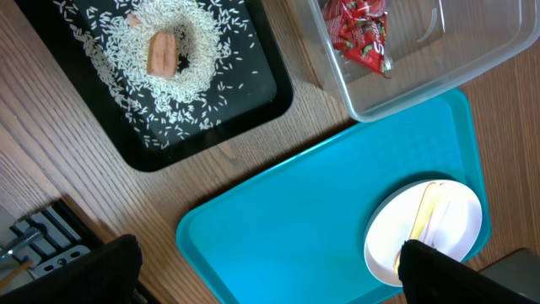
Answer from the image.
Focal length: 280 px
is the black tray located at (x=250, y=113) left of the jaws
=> yes
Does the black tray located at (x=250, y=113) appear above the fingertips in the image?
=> yes
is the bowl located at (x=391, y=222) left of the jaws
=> no
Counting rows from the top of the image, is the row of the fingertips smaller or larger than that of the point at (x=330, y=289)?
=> smaller
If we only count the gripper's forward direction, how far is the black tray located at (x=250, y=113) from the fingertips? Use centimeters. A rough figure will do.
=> 23 centimeters
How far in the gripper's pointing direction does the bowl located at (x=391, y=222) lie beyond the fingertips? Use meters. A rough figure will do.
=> 0.25 meters
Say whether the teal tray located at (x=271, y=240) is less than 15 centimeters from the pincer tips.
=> no
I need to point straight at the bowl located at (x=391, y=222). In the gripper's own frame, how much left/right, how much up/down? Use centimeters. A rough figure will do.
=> right: 18 centimeters, down: 20 centimeters
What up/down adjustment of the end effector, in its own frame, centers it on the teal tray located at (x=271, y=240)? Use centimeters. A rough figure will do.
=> down: 21 centimeters
